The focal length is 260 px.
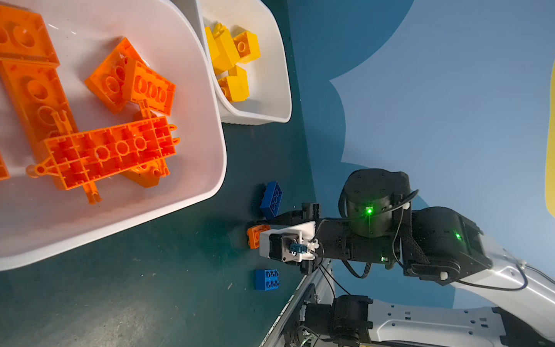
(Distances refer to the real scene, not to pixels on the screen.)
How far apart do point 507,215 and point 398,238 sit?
1.773ft

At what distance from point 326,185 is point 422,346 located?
45.3 cm

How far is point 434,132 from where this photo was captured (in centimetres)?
72.3

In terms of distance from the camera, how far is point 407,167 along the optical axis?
0.752m

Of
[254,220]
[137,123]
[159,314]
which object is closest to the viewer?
[137,123]

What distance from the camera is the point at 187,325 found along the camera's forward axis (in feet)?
0.880

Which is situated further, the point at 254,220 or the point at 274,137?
the point at 274,137

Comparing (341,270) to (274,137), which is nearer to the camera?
(274,137)

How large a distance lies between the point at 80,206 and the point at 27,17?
126 mm

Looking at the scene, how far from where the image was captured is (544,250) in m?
0.680

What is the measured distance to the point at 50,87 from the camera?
0.179m

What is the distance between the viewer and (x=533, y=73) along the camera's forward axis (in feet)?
2.151

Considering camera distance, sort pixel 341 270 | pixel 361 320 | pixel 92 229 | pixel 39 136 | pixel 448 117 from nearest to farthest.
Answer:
1. pixel 92 229
2. pixel 39 136
3. pixel 361 320
4. pixel 448 117
5. pixel 341 270

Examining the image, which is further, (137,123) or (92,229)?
(137,123)

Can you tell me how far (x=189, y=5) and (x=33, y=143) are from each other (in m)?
0.189

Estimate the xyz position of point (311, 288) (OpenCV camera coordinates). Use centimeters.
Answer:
(8.3, 27.4, 63.6)

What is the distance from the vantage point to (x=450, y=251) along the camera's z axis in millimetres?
310

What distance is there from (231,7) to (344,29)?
446 mm

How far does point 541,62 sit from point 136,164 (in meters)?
0.809

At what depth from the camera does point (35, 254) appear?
0.111 m

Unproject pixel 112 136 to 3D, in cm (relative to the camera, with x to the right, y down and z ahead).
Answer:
(-12.8, -2.6, 19.1)

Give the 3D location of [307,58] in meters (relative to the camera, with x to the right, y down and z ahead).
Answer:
(0.075, -0.289, 0.794)

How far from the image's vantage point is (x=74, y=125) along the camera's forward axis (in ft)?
0.596
